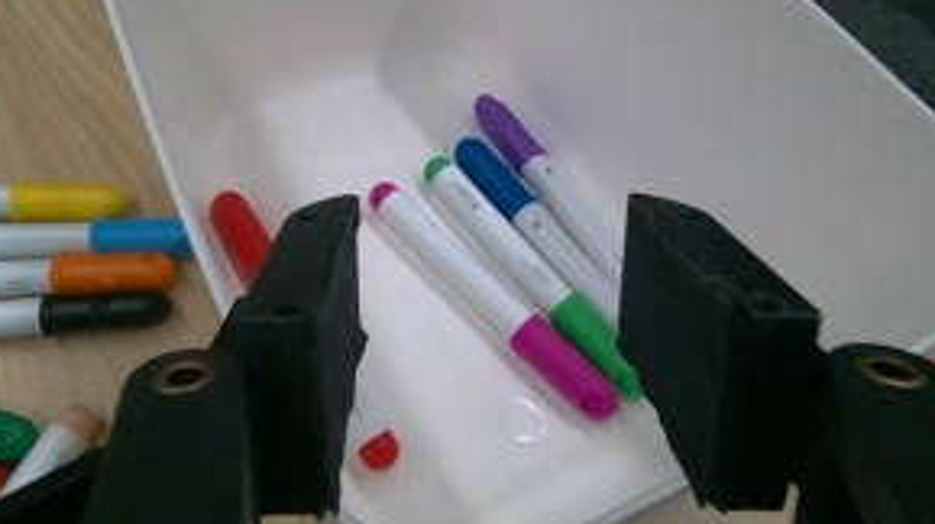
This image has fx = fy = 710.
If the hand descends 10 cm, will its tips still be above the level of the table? yep
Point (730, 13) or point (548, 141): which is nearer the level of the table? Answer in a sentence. Point (548, 141) is lower.
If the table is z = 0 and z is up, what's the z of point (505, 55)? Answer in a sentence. Its height is 3.0 cm.
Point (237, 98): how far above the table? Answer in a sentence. Its height is 1.8 cm.
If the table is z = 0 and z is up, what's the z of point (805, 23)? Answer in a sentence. Its height is 14.4 cm.
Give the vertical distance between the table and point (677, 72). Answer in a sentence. It's 9.6 cm up.
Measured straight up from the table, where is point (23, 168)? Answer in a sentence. Its height is 0.0 cm.
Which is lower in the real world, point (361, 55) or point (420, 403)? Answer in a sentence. It's point (420, 403).
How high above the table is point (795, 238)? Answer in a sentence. Its height is 8.5 cm.
